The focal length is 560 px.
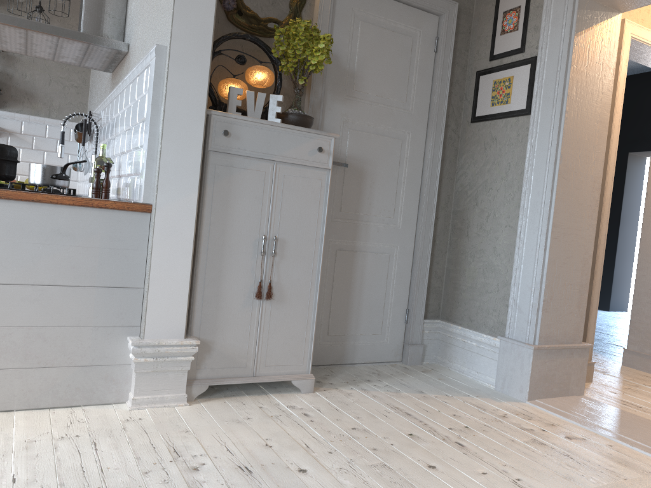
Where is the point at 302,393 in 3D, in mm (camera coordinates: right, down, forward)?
(-232, 740, 2783)

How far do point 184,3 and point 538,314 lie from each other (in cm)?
231

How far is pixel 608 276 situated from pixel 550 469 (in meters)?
6.42

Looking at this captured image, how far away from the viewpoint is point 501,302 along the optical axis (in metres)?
3.29

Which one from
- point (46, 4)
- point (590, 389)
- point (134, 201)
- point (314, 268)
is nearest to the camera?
point (134, 201)

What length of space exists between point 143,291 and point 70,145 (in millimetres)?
3437

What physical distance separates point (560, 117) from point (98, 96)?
3.57 metres

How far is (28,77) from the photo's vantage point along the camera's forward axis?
5.00 metres

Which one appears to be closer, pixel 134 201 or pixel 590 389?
pixel 134 201

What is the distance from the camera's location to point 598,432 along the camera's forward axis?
2636 mm

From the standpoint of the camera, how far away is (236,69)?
2.92m

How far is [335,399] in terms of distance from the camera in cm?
275

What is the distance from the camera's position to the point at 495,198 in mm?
3386

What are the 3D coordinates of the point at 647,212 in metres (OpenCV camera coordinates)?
(2.21, -0.23, 4.18)

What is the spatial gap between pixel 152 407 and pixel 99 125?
238 cm

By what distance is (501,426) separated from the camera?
8.55 feet

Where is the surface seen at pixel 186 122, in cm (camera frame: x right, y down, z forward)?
(-69, -51, 237)

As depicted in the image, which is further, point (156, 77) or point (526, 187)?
point (526, 187)

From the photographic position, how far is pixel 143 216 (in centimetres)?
236

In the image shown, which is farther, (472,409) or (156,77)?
(472,409)

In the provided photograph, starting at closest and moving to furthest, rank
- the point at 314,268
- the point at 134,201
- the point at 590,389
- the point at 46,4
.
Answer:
the point at 134,201
the point at 314,268
the point at 590,389
the point at 46,4

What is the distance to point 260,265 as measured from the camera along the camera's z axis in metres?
2.64

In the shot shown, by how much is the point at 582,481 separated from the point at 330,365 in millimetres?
1588
